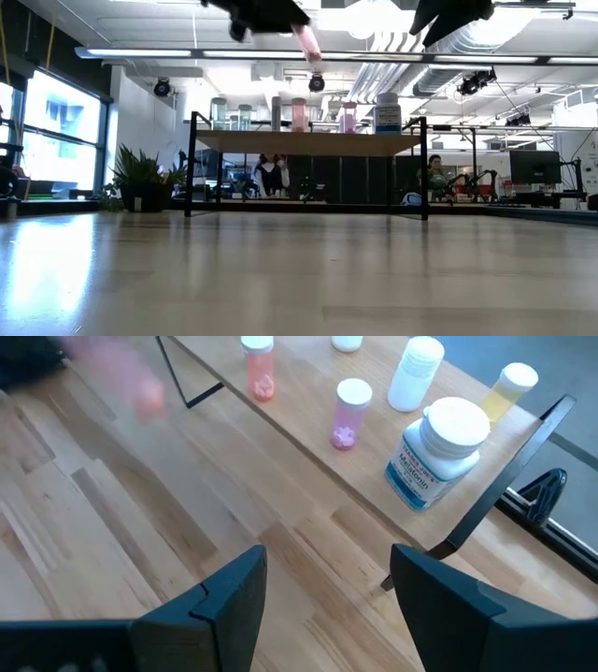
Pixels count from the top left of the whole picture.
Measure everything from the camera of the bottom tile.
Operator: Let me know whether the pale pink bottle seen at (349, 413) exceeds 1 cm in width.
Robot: yes
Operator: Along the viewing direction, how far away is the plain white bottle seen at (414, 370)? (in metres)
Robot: 0.258 m or so.
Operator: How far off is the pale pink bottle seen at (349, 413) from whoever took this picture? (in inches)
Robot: 9.1 in or so.
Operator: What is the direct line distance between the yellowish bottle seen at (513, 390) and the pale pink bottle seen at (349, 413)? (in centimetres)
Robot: That's roughly 13.7 cm.
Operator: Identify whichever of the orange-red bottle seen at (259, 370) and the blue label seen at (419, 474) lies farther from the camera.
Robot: Looks like the orange-red bottle.
